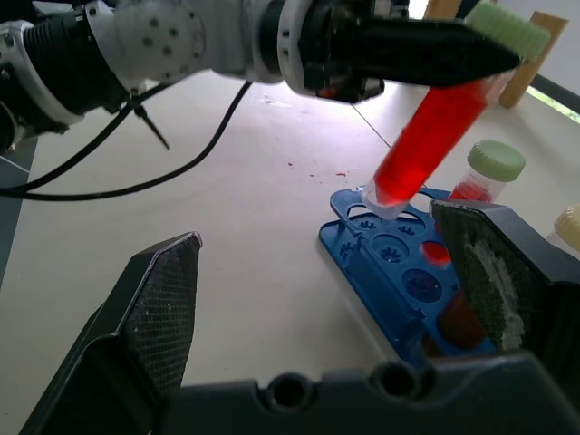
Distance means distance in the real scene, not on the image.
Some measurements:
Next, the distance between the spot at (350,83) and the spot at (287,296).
0.155 meters
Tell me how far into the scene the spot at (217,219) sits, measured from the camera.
0.307 meters
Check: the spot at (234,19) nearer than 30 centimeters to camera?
yes
